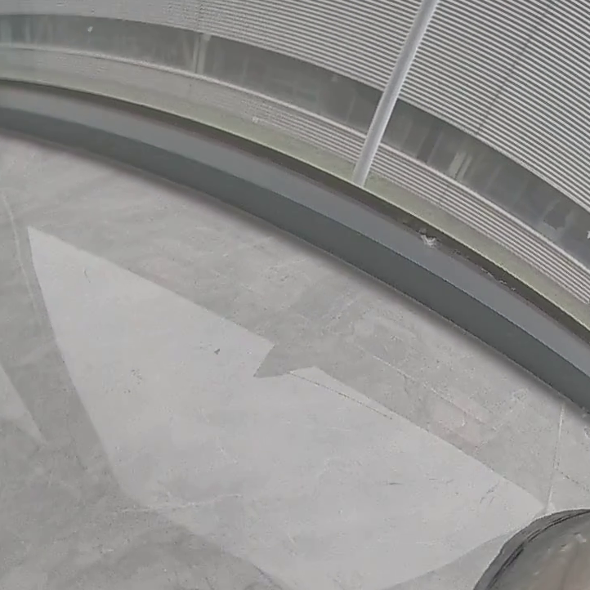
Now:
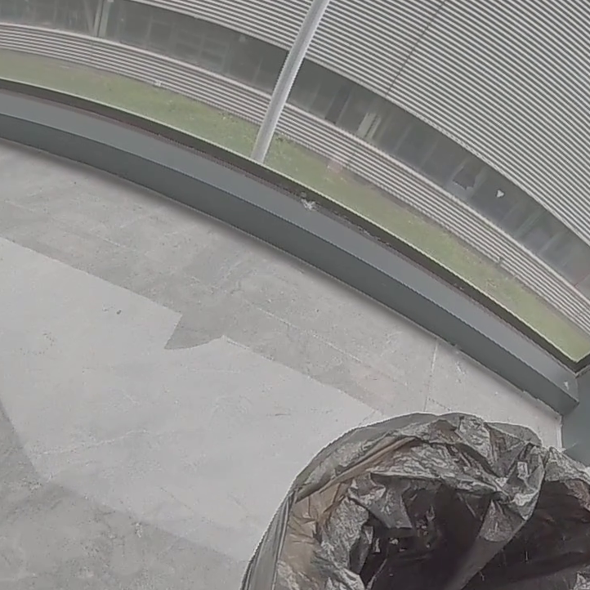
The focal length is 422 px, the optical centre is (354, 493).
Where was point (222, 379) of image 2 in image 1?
[331, 438]
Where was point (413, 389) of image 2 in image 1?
[540, 457]
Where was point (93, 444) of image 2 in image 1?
[178, 506]
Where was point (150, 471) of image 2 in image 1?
[242, 544]
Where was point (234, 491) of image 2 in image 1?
[339, 574]
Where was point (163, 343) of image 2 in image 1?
[266, 391]
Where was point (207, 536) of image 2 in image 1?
out of view
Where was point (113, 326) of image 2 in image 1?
[210, 367]
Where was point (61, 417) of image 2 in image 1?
[143, 469]
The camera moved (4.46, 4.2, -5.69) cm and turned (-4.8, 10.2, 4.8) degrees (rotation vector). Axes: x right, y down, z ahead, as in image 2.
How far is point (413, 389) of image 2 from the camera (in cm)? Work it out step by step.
Match in image 1: (540, 457)
Lens distortion: too large to triangulate
Estimated depth ≈ 53.8 cm
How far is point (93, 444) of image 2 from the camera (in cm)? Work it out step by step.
Match in image 1: (178, 506)
Lens distortion: too large to triangulate
Estimated depth ≈ 34.0 cm
